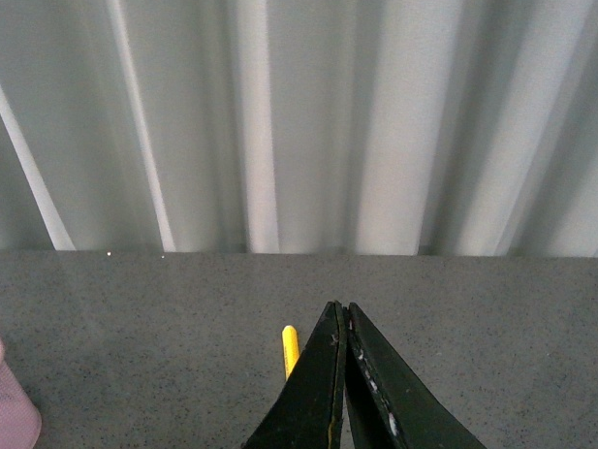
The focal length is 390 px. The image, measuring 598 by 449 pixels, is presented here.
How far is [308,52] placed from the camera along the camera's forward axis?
1.431 ft

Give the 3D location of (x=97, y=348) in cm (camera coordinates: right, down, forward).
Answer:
(-22.4, 13.8, 42.6)

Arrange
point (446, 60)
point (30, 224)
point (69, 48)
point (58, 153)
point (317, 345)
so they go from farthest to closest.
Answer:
point (30, 224)
point (58, 153)
point (69, 48)
point (446, 60)
point (317, 345)

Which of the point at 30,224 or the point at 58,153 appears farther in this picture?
the point at 30,224

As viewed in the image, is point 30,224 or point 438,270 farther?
point 30,224

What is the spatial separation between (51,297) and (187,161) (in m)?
0.249

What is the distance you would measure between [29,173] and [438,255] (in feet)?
1.973

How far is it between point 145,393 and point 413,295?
33.3 cm

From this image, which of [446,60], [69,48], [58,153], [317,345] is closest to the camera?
[317,345]

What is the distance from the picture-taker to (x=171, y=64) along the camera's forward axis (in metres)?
0.449

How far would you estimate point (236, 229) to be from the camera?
60.3cm

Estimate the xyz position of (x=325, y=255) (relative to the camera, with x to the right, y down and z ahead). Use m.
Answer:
(0.039, 0.047, 0.580)

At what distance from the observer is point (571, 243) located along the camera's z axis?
58.3cm

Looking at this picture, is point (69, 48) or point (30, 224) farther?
point (30, 224)

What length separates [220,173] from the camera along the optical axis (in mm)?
552

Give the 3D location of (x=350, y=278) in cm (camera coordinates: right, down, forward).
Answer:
(7.1, 7.5, 53.2)

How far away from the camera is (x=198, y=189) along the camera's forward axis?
0.548 m

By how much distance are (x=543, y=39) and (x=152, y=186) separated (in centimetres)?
49.7

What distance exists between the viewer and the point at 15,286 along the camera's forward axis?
1.694 ft

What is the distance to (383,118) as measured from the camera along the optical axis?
0.474m

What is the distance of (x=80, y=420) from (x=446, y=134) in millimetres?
513

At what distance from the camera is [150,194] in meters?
0.546

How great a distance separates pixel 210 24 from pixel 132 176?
23.8 cm
